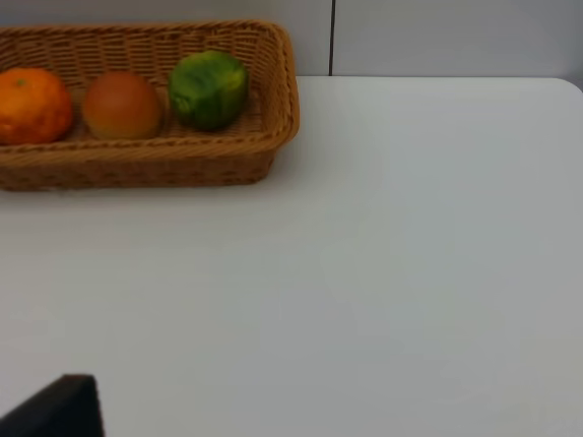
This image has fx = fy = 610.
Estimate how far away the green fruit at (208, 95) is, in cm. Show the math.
True size ≈ 6.6 cm
Edge pixels: (208, 51), (208, 130)
Size in pixels = 130 - 51 = 79 px
Distance = focal length × true size / size in pixels = 610 × 6.6 / 79 = 51.0 cm
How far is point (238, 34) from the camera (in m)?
0.571
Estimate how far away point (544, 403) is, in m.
0.403
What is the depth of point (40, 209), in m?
0.509
